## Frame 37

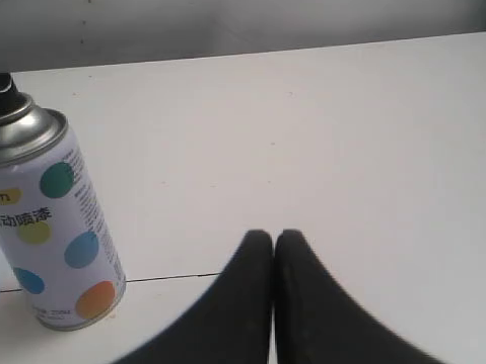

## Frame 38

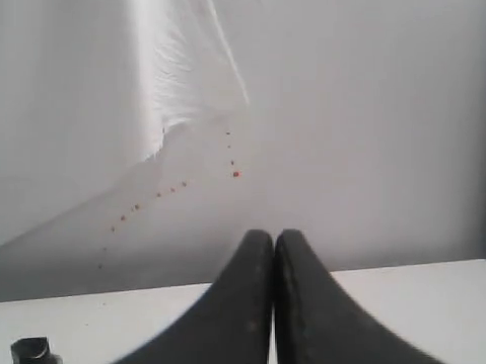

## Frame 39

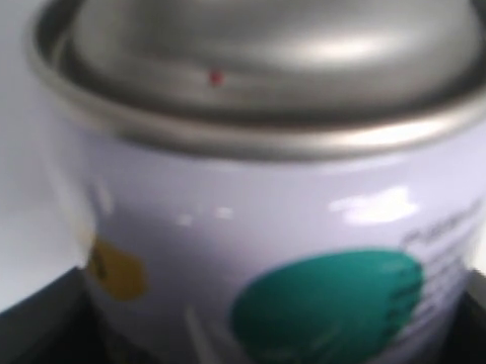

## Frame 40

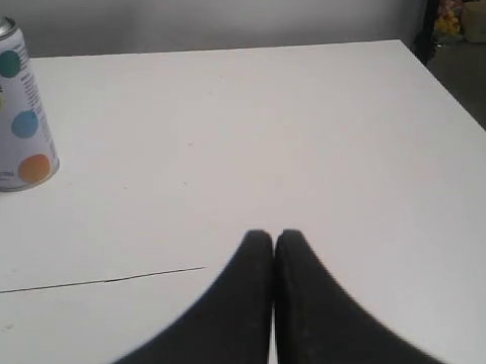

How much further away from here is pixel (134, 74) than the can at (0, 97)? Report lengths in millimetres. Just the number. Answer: 241
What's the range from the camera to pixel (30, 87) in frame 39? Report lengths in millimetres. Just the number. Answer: 175
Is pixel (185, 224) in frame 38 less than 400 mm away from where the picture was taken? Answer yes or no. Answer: No.
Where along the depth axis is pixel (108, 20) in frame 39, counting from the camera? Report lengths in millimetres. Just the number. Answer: 179
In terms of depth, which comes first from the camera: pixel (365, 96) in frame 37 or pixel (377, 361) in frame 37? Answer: pixel (377, 361) in frame 37
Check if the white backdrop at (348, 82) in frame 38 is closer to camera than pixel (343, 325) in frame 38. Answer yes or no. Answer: No.
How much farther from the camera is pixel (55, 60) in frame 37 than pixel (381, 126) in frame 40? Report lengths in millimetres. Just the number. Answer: 288
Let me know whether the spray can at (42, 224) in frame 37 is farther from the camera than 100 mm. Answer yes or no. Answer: Yes.
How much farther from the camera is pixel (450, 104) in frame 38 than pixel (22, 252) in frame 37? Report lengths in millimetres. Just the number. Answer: 442
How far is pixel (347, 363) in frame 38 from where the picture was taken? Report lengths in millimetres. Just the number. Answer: 63
